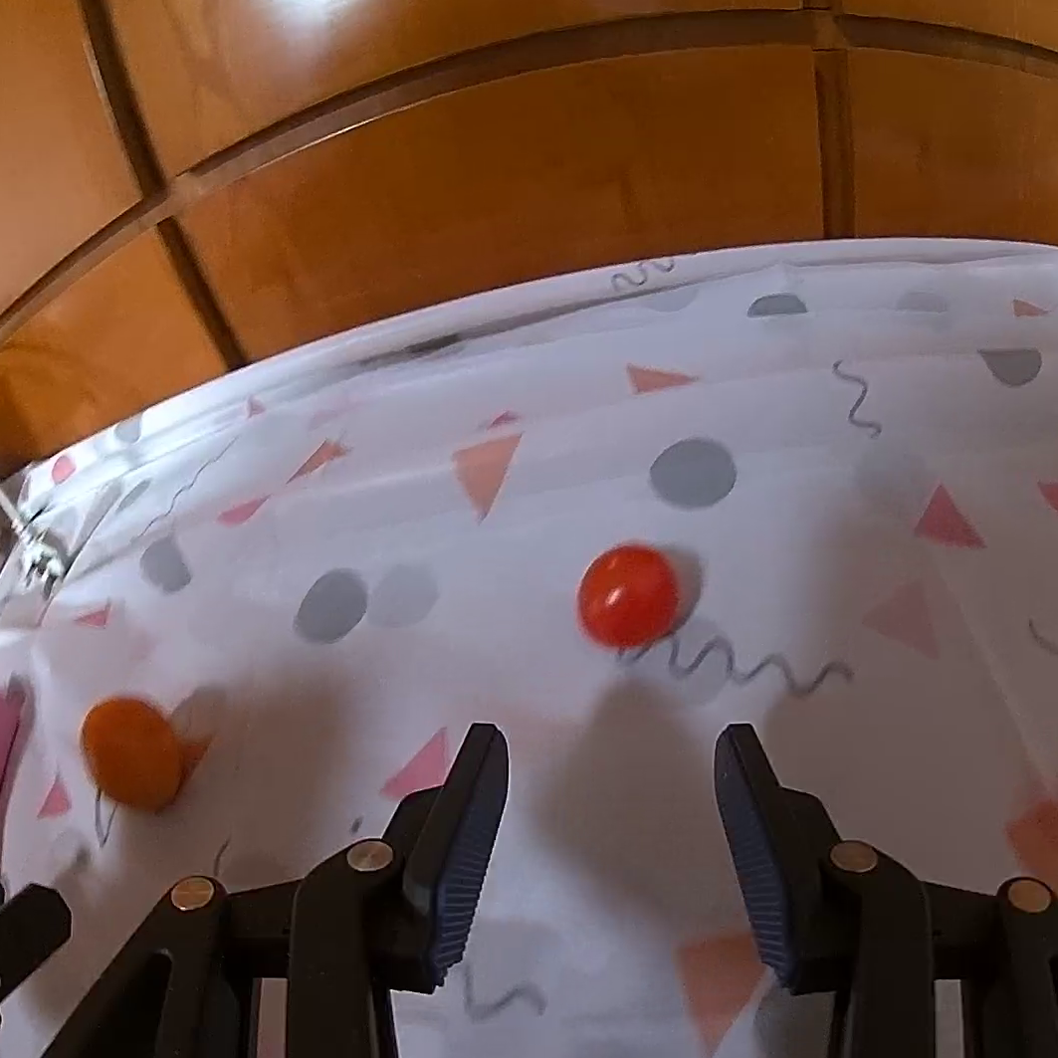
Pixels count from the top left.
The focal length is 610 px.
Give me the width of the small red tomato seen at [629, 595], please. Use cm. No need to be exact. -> ~3 cm
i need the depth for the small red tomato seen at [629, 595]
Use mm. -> ~168 mm
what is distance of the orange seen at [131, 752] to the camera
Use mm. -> ~146 mm
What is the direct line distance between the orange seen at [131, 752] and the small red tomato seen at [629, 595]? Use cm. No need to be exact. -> ~17 cm
